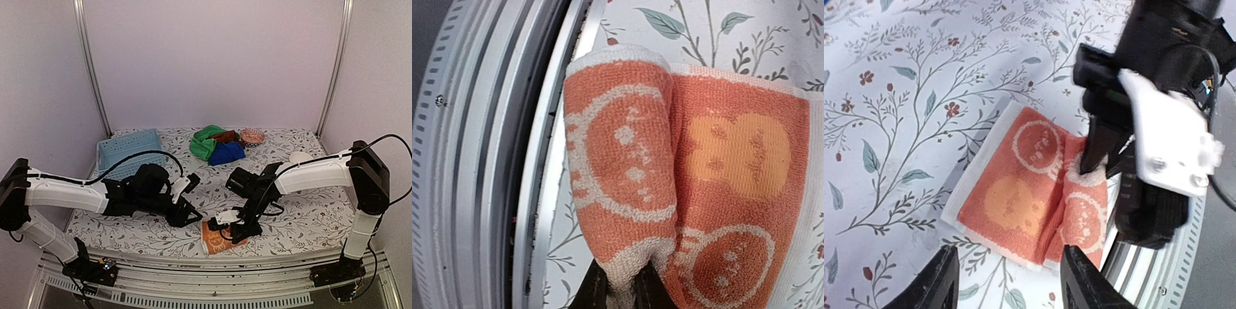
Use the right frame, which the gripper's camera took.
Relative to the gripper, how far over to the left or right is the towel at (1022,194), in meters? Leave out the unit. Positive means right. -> 0.010
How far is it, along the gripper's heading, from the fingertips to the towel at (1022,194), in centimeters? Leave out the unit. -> 9.2
